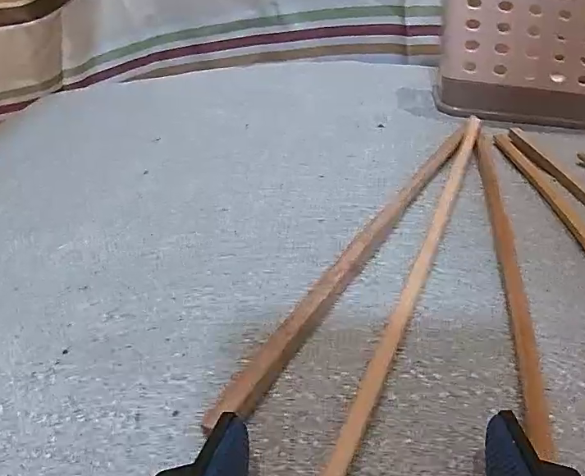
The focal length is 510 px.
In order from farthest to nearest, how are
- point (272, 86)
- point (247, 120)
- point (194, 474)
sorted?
point (272, 86)
point (247, 120)
point (194, 474)

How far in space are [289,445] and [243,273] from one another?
76 mm

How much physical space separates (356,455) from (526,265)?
100 mm

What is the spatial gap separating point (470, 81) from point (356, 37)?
0.231m

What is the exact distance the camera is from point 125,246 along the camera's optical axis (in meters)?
0.211

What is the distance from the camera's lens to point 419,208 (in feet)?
0.693

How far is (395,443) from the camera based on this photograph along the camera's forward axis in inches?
4.71

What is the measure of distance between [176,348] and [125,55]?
19.70 inches

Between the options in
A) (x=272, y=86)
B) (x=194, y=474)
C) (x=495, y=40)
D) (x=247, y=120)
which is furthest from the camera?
(x=272, y=86)

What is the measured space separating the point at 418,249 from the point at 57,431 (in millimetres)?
141

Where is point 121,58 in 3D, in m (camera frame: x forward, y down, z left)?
(0.556, -0.215, 0.208)

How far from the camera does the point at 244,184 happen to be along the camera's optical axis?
245 millimetres

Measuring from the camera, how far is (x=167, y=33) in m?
0.543

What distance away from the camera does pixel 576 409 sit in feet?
0.387

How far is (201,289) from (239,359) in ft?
0.128

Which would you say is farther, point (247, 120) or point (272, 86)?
point (272, 86)

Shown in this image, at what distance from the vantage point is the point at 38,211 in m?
0.254

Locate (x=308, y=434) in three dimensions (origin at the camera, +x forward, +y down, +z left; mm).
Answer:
(125, 51, -3)

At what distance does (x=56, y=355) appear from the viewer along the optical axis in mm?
159

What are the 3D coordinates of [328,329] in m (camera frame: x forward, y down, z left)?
(0.156, 0.029, -0.011)

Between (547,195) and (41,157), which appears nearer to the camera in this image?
(547,195)

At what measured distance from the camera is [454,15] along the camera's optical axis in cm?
27.8
